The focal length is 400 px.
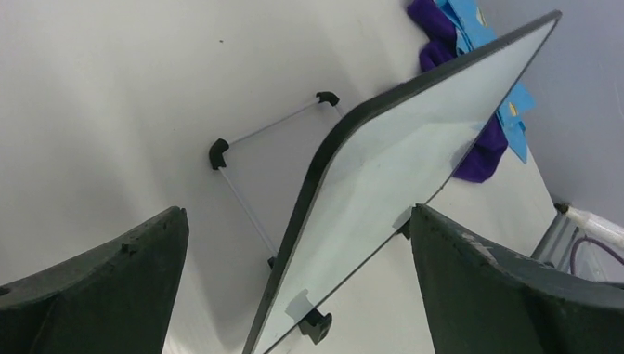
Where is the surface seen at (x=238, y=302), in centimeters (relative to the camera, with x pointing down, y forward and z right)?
(9.1, 29.5, -5.4)

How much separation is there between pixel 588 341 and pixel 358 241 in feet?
0.712

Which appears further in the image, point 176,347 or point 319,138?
point 319,138

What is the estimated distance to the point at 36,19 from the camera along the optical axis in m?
0.252

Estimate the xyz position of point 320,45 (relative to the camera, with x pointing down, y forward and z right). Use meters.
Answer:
(-0.142, 0.427, 0.009)

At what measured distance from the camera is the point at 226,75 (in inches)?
13.28

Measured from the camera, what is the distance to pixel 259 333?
8.52 inches

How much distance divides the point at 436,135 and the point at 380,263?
0.195m

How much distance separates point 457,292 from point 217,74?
28.2 centimetres

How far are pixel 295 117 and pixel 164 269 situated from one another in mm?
274

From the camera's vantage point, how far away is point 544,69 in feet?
2.365

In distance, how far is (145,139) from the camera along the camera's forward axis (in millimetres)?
280

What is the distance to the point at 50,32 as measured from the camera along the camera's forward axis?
25.6 centimetres

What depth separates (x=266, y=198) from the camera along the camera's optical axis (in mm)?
333

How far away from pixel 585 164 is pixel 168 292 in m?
0.821

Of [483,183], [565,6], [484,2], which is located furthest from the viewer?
[484,2]

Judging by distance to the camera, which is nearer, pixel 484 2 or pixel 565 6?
pixel 565 6

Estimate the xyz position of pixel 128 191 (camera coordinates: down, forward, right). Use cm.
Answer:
(1.0, 26.4, -12.2)

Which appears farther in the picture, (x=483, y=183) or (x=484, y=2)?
(x=484, y=2)

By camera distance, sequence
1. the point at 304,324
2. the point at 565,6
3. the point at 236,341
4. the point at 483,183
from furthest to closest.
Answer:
1. the point at 565,6
2. the point at 483,183
3. the point at 304,324
4. the point at 236,341

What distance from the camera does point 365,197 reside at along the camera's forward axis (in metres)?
0.205

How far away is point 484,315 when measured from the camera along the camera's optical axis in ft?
0.289

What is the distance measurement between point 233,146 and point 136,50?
0.333 feet
